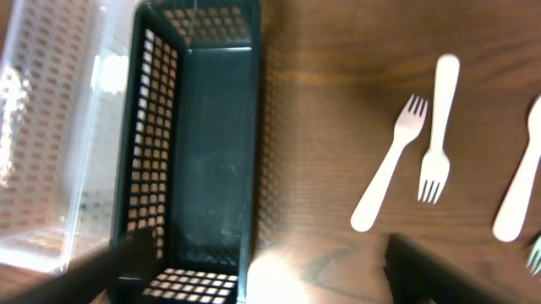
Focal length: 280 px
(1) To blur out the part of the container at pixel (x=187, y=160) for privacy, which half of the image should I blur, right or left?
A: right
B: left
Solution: B
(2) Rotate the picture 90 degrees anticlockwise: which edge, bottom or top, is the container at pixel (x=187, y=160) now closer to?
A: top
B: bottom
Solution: B
